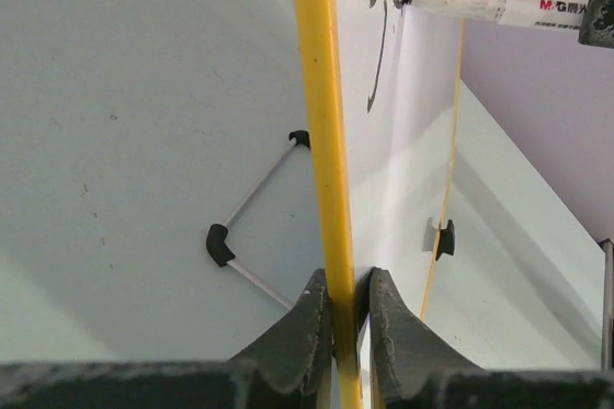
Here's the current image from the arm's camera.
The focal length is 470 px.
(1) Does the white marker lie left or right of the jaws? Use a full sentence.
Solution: In this image, the white marker sits on the gripper's right.
